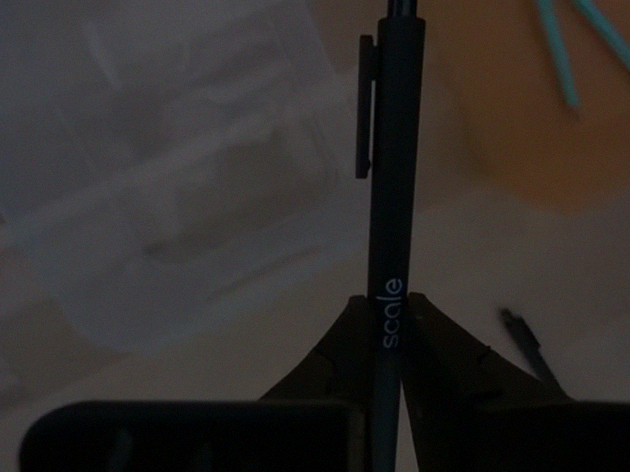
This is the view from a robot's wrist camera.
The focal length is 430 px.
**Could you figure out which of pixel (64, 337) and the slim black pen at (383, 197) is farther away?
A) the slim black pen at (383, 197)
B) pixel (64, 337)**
B

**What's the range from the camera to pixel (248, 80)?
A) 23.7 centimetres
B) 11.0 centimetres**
A

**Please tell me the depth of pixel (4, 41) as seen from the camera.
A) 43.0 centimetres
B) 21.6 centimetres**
B

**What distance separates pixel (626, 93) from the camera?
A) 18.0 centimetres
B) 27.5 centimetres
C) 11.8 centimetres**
B

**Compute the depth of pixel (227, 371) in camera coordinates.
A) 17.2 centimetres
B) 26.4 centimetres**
B

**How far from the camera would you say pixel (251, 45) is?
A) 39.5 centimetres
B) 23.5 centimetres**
B

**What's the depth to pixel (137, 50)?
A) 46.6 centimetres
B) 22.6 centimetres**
B

